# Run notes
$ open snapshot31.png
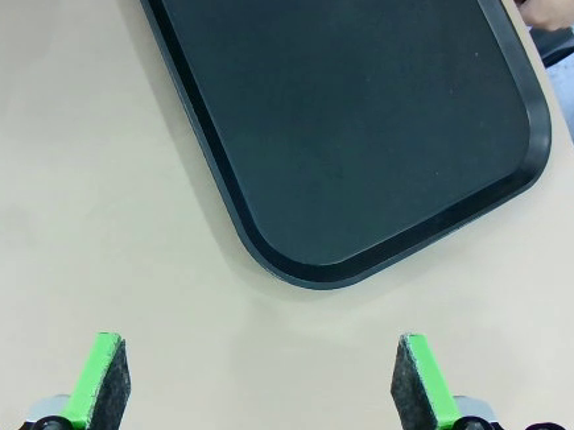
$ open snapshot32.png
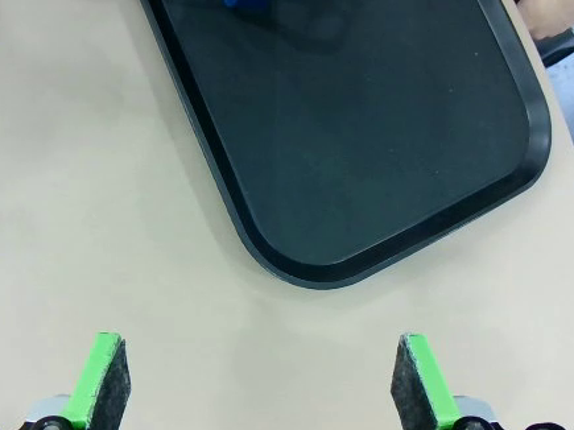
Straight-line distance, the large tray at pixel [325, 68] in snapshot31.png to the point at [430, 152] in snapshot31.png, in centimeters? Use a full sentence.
The large tray at pixel [325, 68] in snapshot31.png and the point at [430, 152] in snapshot31.png sit about 9.3 cm from each other.
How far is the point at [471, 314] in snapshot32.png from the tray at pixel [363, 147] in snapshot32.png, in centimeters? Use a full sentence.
Taking depth into account, the point at [471, 314] in snapshot32.png and the tray at pixel [363, 147] in snapshot32.png are 14.7 cm apart.
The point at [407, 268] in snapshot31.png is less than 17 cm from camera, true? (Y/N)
N
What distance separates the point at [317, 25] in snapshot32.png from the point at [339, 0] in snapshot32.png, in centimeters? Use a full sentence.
The segment joining the point at [317, 25] in snapshot32.png and the point at [339, 0] in snapshot32.png has a length of 2.8 cm.
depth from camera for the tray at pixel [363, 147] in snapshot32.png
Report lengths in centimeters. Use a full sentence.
The image puts the tray at pixel [363, 147] in snapshot32.png at a depth of 30.9 cm.
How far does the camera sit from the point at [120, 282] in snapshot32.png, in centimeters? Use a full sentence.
The depth of the point at [120, 282] in snapshot32.png is 27.1 cm.
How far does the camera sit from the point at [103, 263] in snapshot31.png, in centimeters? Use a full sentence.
The distance from the camera to the point at [103, 263] in snapshot31.png is 26.9 cm.
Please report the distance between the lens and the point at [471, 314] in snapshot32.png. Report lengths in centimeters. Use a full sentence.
The distance from the camera to the point at [471, 314] in snapshot32.png is 32.9 cm.
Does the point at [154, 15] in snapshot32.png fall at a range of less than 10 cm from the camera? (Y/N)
N
